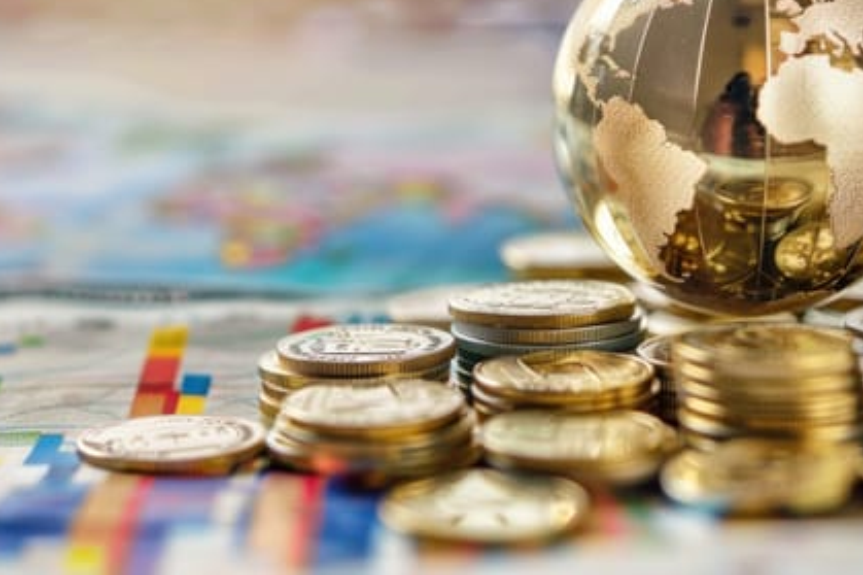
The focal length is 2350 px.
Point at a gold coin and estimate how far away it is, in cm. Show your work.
Location: (487, 508)
Endpoints: (380, 508), (588, 505)
Span in the image = sqrt((588 - 380)**2 + (508 - 505)**2) = 208 px
True span ~ 2.4 cm
Distance = focal length * true span / span in the image = 2350 * 2.4 / 208 = 27.1 cm
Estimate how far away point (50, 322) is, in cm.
38.1
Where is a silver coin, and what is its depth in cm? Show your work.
Location: (174, 444)
Endpoints: (77, 448), (264, 440)
Span in the image = sqrt((264 - 77)**2 + (448 - 440)**2) = 187 px
True span ~ 2.4 cm
Distance = focal length * true span / span in the image = 2350 * 2.4 / 187 = 30.2 cm
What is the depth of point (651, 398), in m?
0.303
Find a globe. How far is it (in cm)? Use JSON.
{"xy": [750, 110], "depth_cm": 29.9}
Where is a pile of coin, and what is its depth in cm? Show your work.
Location: (375, 431)
Endpoints: (270, 431), (472, 429)
Span in the image = sqrt((472 - 270)**2 + (431 - 429)**2) = 202 px
True span ~ 2.5 cm
Distance = focal length * true span / span in the image = 2350 * 2.5 / 202 = 29.1 cm
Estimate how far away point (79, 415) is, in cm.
32.3
